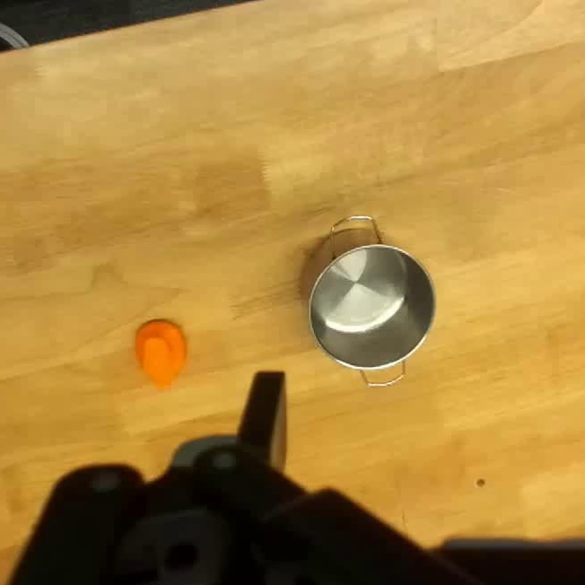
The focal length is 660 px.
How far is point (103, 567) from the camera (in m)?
0.089
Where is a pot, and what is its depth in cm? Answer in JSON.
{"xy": [372, 310], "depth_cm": 54.1}
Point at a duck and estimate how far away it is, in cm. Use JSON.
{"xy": [160, 352], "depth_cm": 49.4}
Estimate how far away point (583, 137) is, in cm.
52.1
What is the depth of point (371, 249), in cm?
52.4
